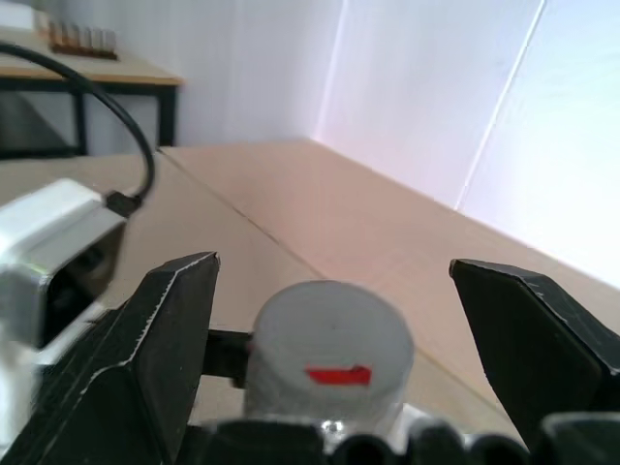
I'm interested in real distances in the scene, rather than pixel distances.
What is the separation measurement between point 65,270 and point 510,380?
4.96 inches

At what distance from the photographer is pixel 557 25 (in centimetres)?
58.6

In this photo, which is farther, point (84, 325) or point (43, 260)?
point (84, 325)

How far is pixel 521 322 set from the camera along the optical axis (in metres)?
0.074

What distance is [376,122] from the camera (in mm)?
830

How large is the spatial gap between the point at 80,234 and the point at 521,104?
0.711 meters

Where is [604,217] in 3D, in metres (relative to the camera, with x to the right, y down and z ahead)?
(0.468, -0.022, 0.594)

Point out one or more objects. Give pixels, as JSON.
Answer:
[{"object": "lid", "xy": [334, 335]}]

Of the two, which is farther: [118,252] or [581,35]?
[581,35]

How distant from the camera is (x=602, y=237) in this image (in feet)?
1.971

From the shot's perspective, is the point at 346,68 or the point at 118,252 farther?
the point at 346,68

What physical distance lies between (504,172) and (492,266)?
2.229 feet

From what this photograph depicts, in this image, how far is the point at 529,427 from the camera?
7.2 cm

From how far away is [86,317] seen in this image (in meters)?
0.153

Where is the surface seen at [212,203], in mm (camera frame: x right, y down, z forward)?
(-131, -39, 542)

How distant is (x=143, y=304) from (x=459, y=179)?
2.466 feet

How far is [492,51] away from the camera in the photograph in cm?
65.3

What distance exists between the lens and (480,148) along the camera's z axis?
2.295ft
